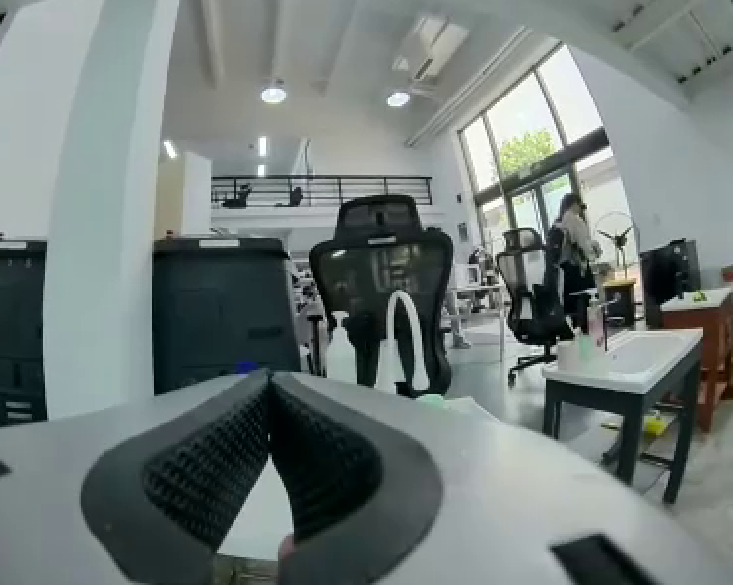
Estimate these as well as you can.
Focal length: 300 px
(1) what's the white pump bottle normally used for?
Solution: dispensing liquid, like soap
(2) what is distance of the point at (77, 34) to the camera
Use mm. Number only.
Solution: 897
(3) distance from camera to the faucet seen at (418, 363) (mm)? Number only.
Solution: 584
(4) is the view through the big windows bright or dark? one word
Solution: bright
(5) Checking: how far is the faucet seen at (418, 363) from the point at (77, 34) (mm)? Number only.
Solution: 2749
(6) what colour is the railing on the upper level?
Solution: black
